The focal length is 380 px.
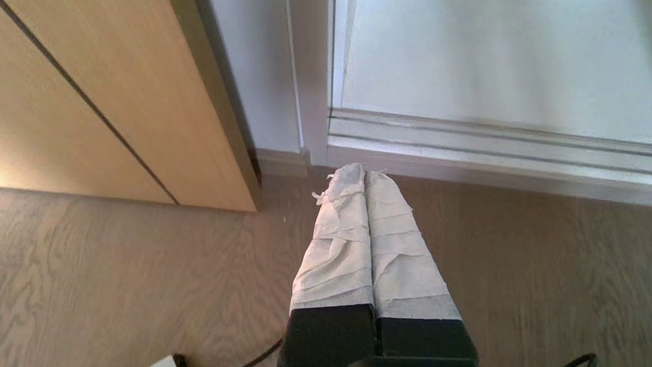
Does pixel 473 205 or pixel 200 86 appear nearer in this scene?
pixel 200 86

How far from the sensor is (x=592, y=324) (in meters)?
0.67

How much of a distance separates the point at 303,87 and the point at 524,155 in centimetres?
45.9

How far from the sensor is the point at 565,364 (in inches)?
25.06

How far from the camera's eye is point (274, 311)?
66.8 centimetres

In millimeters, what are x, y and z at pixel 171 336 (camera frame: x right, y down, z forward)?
(-267, 265, 647)

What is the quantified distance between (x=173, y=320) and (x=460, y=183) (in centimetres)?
61.4

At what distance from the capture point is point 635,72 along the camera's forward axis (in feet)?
2.72

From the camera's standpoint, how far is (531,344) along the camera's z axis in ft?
2.13

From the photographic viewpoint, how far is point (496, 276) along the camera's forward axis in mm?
704

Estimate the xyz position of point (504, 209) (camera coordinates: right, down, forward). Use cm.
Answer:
(36.4, 5.2, 76.6)

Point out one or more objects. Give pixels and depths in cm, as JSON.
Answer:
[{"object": "wooden floor", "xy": [95, 284], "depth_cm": 68.6}, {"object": "beige wooden panel", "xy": [84, 84], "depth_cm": 42.8}]

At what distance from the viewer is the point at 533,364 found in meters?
0.64

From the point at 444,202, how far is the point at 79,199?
2.416ft

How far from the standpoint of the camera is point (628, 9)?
2.993ft

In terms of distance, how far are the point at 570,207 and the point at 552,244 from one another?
0.319 feet

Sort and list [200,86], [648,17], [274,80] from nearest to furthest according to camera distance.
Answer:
[200,86]
[274,80]
[648,17]

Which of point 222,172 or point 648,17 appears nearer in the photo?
point 222,172
